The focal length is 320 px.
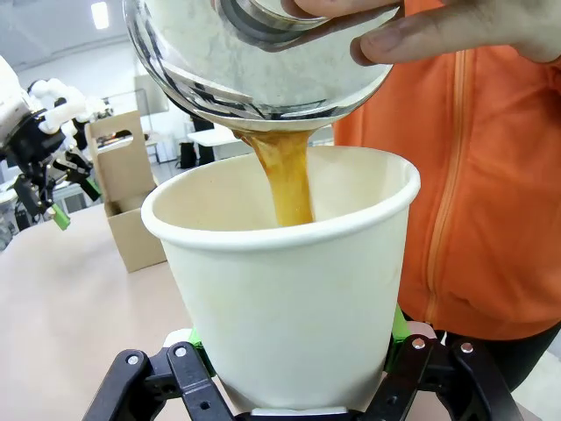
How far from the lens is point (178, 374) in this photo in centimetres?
8.6

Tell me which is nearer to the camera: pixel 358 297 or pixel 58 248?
pixel 358 297

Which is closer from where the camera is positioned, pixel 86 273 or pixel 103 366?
pixel 103 366

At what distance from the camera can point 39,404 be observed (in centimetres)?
20.6

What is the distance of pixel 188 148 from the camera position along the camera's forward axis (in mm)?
4981

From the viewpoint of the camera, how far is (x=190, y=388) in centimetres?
7.9

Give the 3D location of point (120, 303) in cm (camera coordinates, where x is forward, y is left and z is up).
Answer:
(36.6, 20.5, -10.9)

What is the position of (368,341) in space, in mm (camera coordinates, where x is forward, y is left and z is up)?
(84, -25, -35)

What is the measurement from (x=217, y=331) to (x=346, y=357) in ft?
0.118

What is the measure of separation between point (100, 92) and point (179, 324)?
6.183 m

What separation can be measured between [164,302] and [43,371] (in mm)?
176

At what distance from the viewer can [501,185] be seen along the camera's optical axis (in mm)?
201

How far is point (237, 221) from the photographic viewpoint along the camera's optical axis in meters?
0.133

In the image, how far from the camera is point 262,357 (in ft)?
0.259

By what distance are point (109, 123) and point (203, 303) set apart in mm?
471

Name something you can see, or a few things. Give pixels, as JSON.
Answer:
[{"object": "amber drink", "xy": [289, 180]}]

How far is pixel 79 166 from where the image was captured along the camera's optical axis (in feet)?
1.497

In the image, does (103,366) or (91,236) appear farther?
(91,236)
